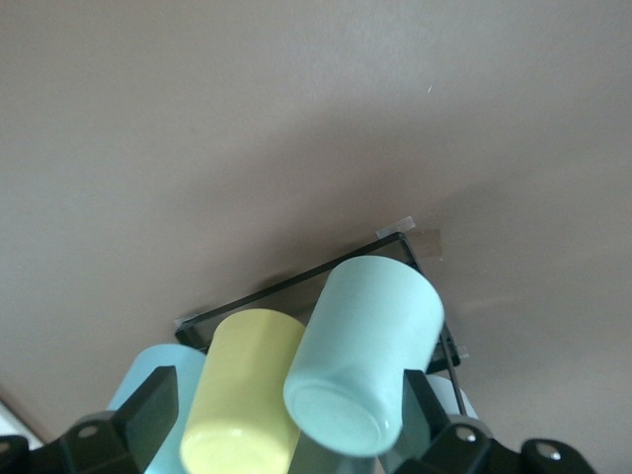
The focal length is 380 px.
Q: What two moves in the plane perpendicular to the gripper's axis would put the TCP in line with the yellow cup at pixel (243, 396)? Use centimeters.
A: left: 2.6 centimeters / down: 2.2 centimeters
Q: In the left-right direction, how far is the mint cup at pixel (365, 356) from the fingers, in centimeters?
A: right: 3.3 centimeters
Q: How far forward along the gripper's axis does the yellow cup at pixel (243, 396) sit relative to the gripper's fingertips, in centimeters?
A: about 2.4 centimeters
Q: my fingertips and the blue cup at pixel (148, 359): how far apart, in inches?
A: about 5.3 inches
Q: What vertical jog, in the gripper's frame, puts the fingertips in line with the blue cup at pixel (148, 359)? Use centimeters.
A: down: 3.0 centimeters
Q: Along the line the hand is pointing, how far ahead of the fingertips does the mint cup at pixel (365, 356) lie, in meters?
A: about 0.012 meters
